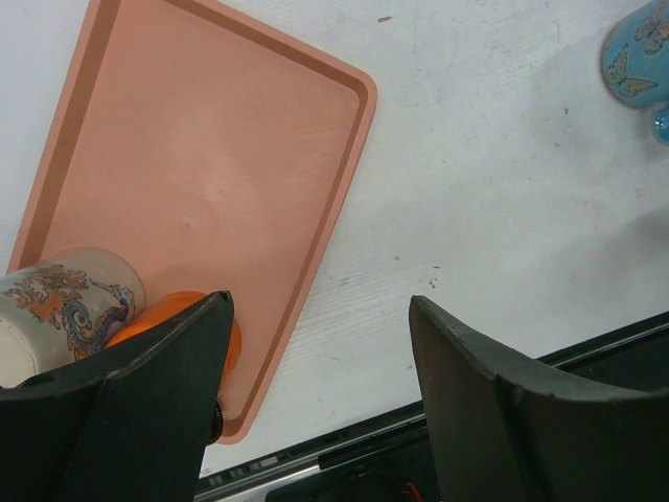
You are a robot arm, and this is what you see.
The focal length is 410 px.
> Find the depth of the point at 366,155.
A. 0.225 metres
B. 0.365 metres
B.
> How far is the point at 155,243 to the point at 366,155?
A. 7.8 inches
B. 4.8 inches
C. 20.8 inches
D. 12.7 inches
A.
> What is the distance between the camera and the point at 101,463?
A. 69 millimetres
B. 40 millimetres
A.
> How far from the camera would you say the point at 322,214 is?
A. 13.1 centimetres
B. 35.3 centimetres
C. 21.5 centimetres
B.
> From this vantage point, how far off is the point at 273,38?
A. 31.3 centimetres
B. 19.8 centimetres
A.
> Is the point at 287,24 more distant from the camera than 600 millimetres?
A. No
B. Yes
A.
